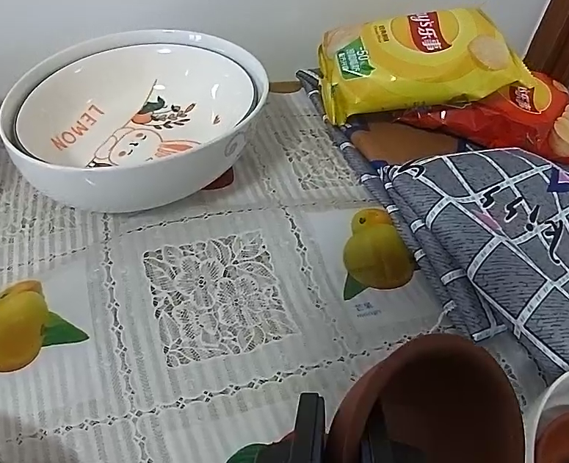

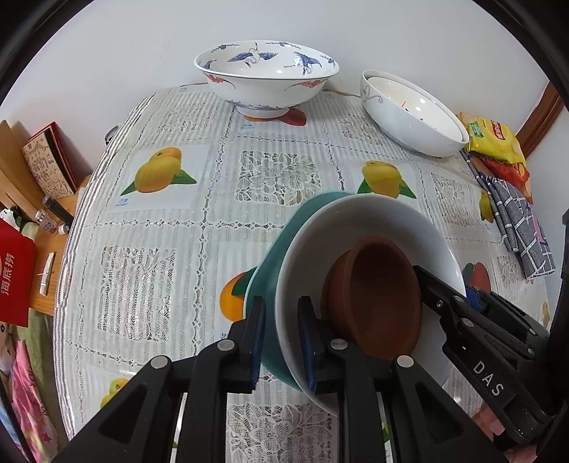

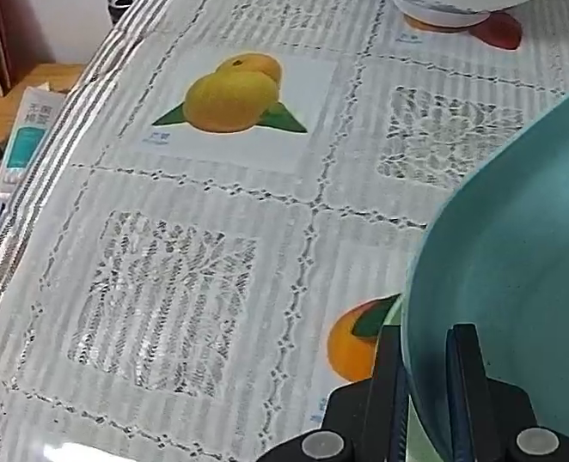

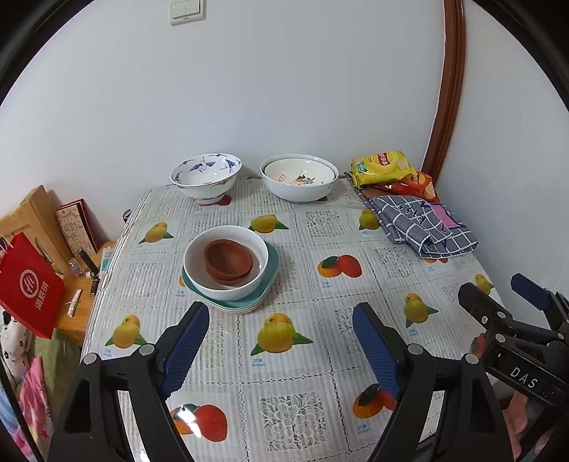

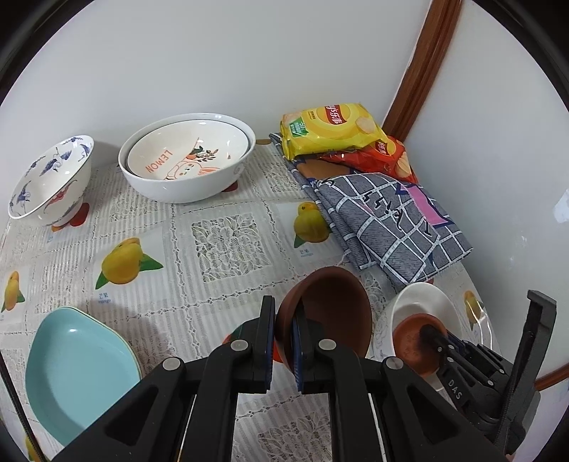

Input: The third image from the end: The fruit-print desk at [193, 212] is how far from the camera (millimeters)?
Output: 259
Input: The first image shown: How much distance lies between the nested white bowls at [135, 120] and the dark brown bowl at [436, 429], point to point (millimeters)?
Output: 325
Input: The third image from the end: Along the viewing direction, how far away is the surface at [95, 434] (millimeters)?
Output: 205
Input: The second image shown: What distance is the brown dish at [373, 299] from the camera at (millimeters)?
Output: 120
